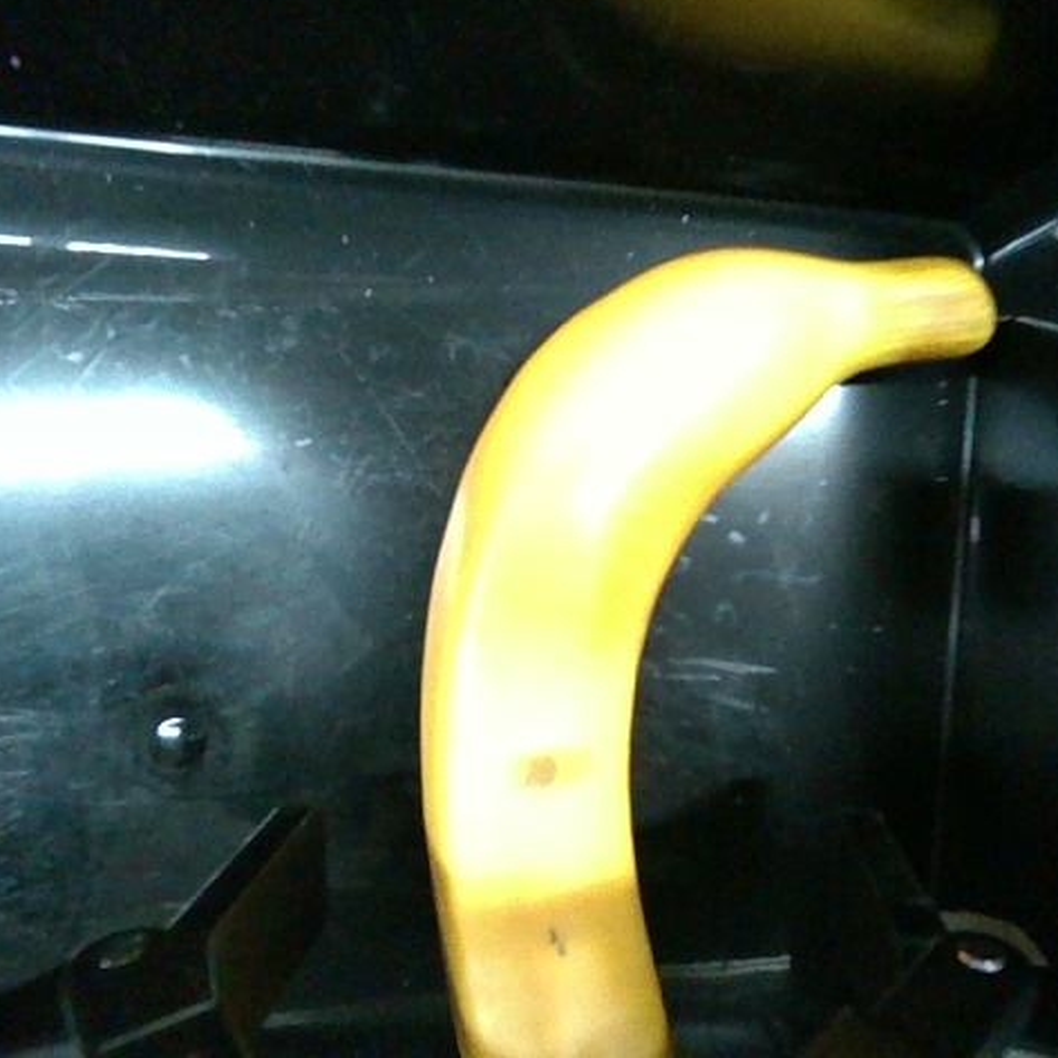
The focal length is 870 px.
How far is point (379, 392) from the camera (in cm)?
16.0
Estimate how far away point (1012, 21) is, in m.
0.114
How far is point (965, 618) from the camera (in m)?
0.173
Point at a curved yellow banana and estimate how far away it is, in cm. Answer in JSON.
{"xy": [663, 388], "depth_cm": 13.2}
